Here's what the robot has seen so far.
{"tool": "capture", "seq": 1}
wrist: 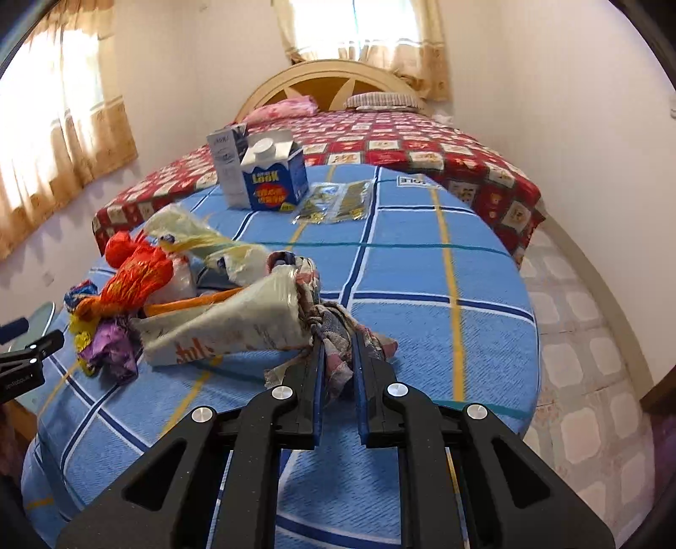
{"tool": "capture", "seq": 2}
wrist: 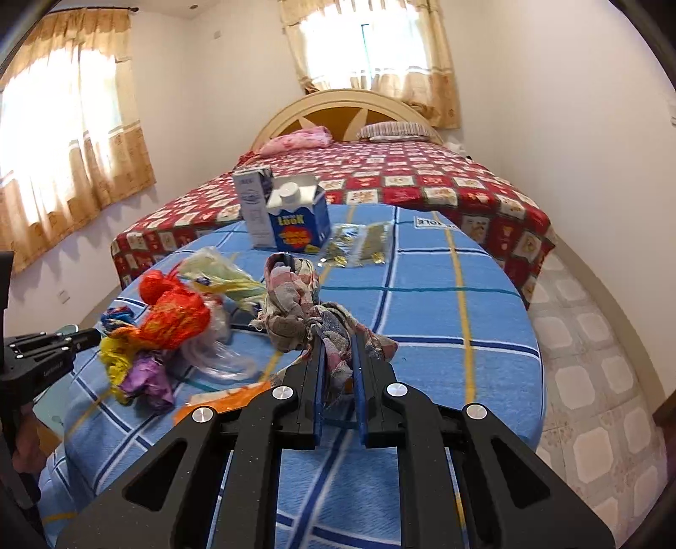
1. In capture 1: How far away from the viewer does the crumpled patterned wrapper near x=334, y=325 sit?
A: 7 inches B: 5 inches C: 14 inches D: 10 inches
B: 5 inches
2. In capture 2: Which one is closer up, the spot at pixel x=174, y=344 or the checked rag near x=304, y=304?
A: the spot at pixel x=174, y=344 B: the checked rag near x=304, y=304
B: the checked rag near x=304, y=304
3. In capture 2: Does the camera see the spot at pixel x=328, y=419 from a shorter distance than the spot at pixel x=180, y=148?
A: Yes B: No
A: Yes
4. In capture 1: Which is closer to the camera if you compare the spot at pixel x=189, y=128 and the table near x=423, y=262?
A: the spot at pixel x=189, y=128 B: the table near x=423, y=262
B: the table near x=423, y=262
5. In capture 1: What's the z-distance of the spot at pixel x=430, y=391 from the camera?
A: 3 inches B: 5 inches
B: 5 inches
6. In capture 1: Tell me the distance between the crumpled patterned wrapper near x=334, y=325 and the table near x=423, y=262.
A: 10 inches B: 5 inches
B: 5 inches
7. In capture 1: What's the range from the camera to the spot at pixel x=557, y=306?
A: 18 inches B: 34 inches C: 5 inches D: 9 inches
B: 34 inches
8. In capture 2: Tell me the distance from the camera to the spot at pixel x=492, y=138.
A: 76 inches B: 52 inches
A: 76 inches
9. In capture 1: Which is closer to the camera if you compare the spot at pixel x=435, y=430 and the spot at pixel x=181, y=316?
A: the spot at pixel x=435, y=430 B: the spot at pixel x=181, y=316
A: the spot at pixel x=435, y=430
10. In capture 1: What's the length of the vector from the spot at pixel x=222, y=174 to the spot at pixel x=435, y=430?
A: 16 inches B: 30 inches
A: 16 inches
